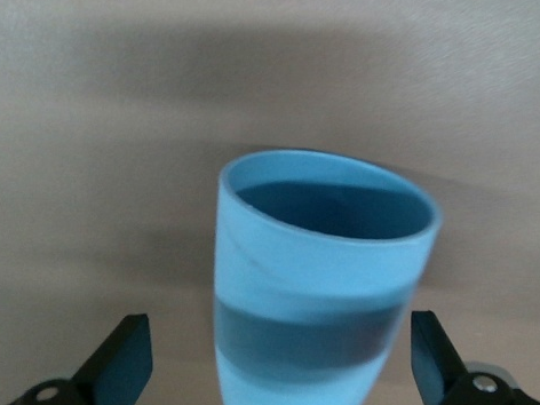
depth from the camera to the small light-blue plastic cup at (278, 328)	137 mm.
